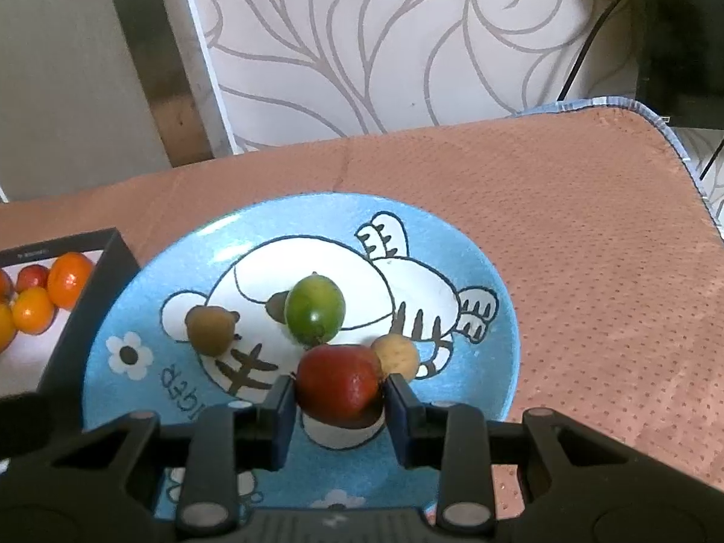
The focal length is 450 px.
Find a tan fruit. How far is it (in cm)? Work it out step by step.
Position in the image: (396, 358)
Edge pixels: (388, 334), (407, 381)
Span in pixels = √((407 - 388)² + (381 - 334)²) = 51 px
Actual span ≈ 2.2 cm
Depth = focal length × actual span / span in pixels = 450 × 2.2 / 51 = 19.4 cm
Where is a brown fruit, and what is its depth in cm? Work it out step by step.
Position in the image: (210, 331)
Edge pixels: (206, 356), (212, 306)
Span in pixels = √((212 - 206)² + (356 - 306)²) = 50 px
Actual span ≈ 2.6 cm
Depth = focal length × actual span / span in pixels = 450 × 2.6 / 50 = 23.4 cm
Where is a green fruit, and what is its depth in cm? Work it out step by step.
Position in the image: (315, 308)
Edge pixels: (291, 334), (338, 287)
Span in pixels = √((338 - 291)² + (334 - 287)²) = 66 px
Actual span ≈ 3.2 cm
Depth = focal length × actual span / span in pixels = 450 × 3.2 / 66 = 21.8 cm
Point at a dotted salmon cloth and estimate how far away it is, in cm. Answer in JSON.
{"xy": [601, 244], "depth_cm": 24.9}
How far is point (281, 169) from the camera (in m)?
0.36
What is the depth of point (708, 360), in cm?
17.3
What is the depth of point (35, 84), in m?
0.39
